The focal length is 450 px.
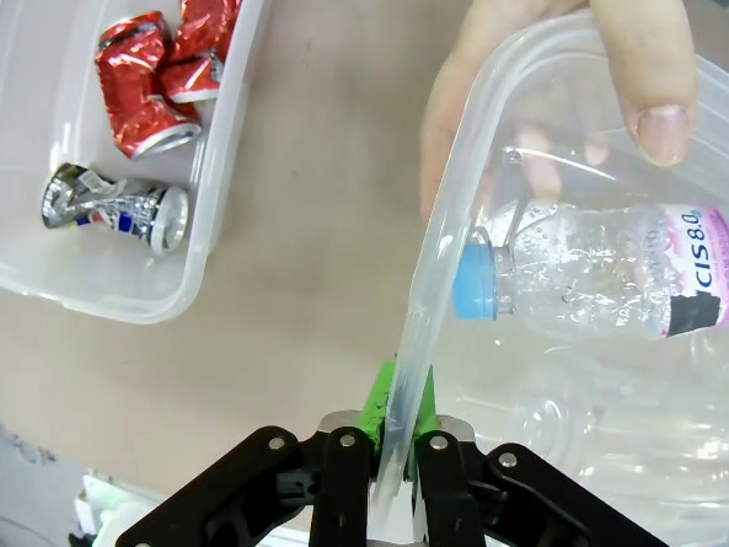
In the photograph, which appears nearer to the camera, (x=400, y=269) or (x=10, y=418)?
(x=400, y=269)

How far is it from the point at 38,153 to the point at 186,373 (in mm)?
235

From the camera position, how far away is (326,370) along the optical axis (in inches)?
13.64

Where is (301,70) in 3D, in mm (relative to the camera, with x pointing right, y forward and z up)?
(-44, 290, 142)

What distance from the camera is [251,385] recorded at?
1.155ft

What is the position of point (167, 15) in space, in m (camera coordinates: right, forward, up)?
(-0.151, 0.277, 0.197)

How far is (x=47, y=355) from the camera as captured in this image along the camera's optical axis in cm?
35.3

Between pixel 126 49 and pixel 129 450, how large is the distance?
14.13 inches

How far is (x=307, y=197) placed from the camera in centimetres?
31.3

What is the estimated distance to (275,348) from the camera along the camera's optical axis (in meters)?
0.343

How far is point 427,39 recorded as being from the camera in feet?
0.925

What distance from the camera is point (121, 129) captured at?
25.4 cm

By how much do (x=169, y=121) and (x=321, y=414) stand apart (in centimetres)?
25.4

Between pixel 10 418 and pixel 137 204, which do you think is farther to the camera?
pixel 10 418

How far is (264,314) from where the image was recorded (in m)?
0.336

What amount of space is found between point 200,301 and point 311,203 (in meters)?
0.117

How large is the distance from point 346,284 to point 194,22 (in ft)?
0.704

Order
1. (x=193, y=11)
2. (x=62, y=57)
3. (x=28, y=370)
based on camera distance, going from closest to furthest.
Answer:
(x=193, y=11)
(x=62, y=57)
(x=28, y=370)

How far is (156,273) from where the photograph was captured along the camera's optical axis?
0.329m

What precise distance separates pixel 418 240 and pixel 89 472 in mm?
633

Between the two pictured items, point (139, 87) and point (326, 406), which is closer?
point (139, 87)

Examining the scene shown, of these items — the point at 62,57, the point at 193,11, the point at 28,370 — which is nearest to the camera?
the point at 193,11

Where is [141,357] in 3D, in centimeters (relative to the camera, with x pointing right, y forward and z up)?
(-19.3, 34.9, -7.1)
